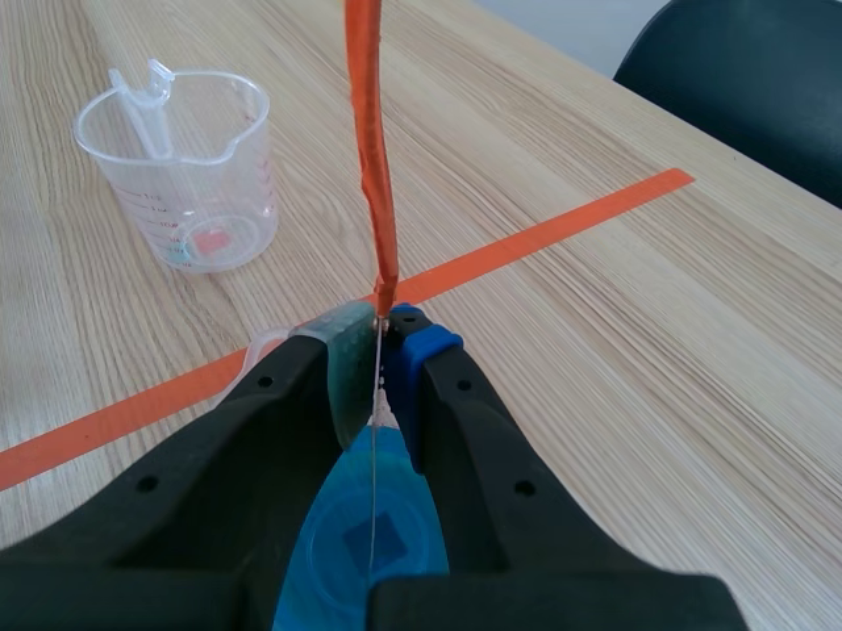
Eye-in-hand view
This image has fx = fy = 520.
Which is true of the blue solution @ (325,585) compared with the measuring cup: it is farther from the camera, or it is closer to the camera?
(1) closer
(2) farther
1
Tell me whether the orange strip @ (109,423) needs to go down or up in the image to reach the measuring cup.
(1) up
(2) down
1
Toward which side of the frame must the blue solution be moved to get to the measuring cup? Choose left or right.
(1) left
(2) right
1
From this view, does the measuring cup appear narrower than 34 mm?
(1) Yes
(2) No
2
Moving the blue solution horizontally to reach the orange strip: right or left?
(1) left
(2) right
1
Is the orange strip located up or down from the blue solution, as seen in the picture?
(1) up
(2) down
1
